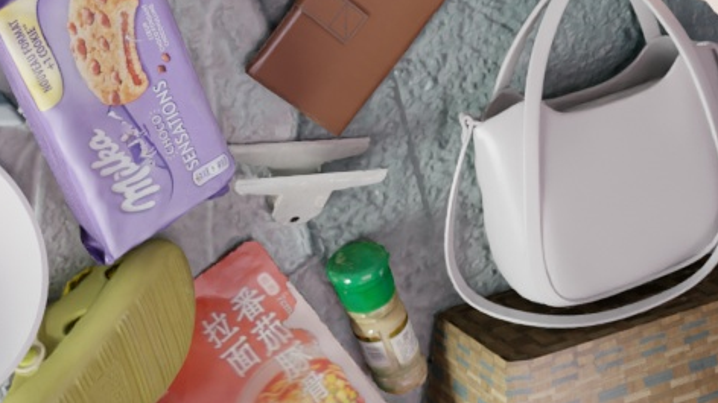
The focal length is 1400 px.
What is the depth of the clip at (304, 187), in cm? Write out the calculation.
Opposite edges: (234, 183), (387, 175)
Physical size: about 9.6 cm
Size in the image = sqrt((387 - 234)^2 + (183 - 175)^2) = 153 px
Distance from the camera = focal length * physical size / size in the image = 1400 * 9.6 / 153 = 87.8 cm
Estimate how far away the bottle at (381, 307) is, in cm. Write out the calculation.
Opposite edges: (348, 242), (402, 395)
Physical size: about 10.9 cm
Size in the image = sqrt((402 - 348)^2 + (395 - 242)^2) = 162 px
Distance from the camera = focal length * physical size / size in the image = 1400 * 10.9 / 162 = 94.2 cm
